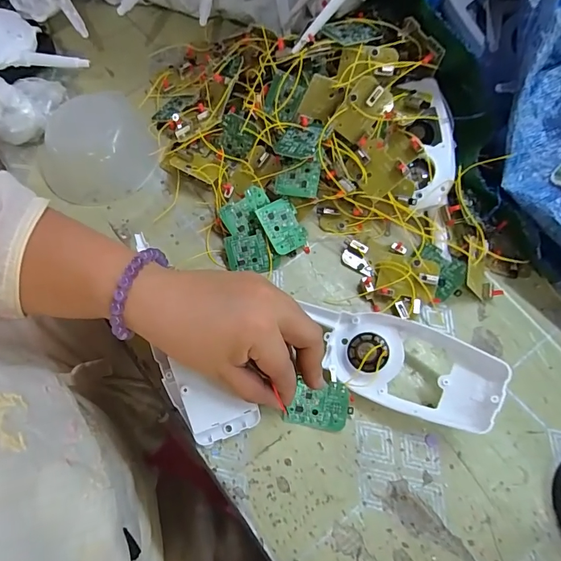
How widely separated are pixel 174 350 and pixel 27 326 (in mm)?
273

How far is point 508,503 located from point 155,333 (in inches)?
9.96

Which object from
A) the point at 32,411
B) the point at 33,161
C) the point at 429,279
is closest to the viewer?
the point at 32,411

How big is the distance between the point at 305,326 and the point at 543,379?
7.37 inches

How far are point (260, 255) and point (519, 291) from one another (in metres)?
0.20

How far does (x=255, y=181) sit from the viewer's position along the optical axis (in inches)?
13.54

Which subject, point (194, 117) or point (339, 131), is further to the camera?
point (194, 117)

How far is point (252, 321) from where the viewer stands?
0.757 ft

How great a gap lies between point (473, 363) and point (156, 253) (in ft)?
0.73

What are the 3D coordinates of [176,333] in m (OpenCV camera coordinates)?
(-0.063, 0.032, 0.231)

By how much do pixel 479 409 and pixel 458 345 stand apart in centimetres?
4.3

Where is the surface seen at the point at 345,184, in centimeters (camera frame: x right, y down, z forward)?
(4.9, -7.5, 33.9)

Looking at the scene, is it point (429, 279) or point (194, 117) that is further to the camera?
point (194, 117)

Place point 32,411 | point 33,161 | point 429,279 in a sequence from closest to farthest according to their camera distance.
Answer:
point 32,411 < point 429,279 < point 33,161

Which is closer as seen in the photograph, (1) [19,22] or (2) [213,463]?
(2) [213,463]

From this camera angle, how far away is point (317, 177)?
0.34 m

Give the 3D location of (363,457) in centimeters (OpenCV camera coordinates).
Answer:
(5.5, 12.2, 27.8)

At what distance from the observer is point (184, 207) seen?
356 millimetres

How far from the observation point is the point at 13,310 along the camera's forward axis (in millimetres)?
267

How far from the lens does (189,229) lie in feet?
1.13

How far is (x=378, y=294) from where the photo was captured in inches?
12.72

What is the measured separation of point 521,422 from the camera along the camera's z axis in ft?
0.97

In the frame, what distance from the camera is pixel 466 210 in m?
0.33
